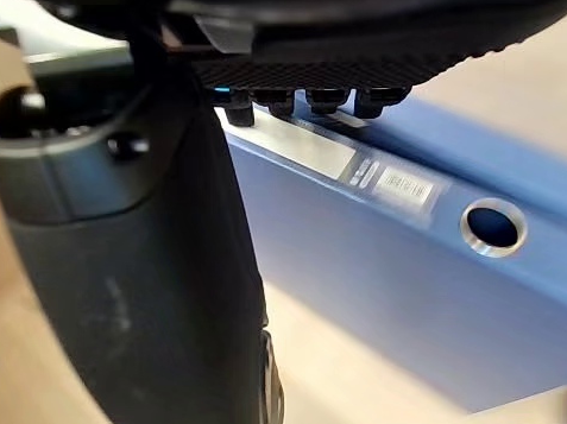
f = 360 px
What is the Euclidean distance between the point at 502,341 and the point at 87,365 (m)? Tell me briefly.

Close to 0.184 m.

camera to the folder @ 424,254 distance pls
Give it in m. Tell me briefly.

Somewhere near 0.152 m.

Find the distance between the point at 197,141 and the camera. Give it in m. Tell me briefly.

It's roughly 0.068 m from the lens.

